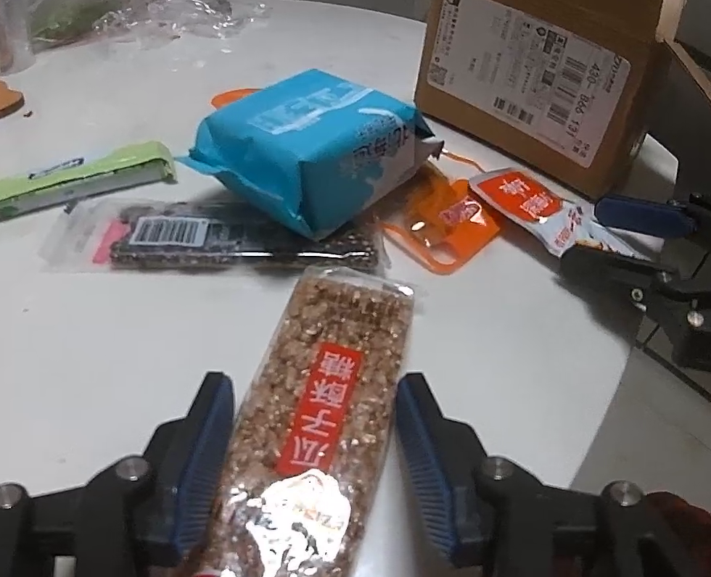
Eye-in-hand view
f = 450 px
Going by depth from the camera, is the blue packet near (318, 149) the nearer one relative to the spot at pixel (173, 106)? Yes.
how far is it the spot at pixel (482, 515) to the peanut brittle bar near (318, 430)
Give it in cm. 5 cm.
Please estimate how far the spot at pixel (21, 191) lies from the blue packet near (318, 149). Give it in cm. 15 cm.
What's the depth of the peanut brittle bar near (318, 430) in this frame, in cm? 11 cm.
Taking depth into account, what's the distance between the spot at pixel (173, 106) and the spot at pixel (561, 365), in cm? 29 cm.
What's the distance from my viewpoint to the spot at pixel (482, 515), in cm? 7 cm.
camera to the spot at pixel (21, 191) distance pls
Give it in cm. 17 cm.
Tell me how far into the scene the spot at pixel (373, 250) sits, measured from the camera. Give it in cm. 18 cm.
